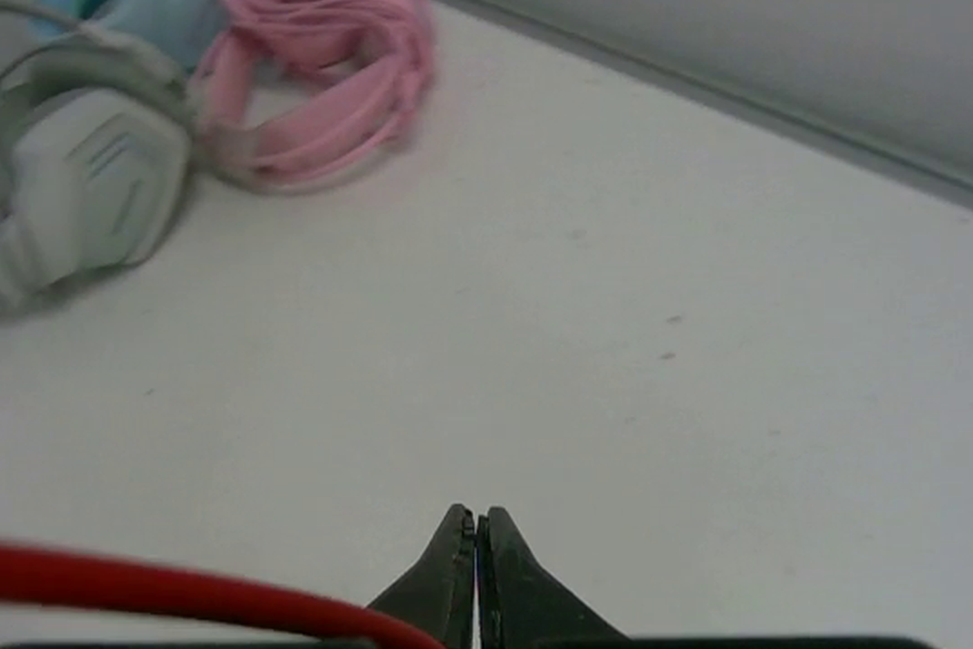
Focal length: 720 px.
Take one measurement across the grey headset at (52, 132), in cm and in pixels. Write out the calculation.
Actual size ≈ 18.3 cm
Edge pixels: (8, 310), (81, 22)
Apparent size = √((81 - 8)² + (310 - 22)²) = 297 px
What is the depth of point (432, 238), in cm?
45.9
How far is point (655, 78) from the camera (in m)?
0.551
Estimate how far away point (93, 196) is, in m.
0.414
